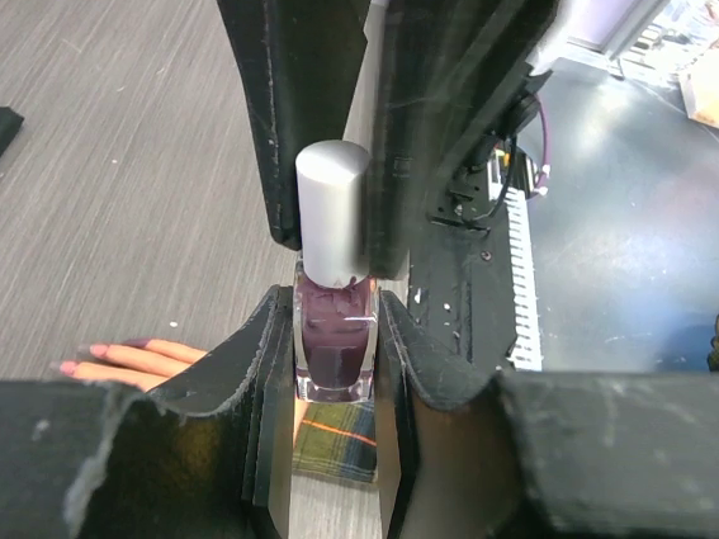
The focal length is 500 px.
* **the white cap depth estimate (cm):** 9.8
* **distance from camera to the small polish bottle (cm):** 11.5
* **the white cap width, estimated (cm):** 1.3
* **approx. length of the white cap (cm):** 3.3
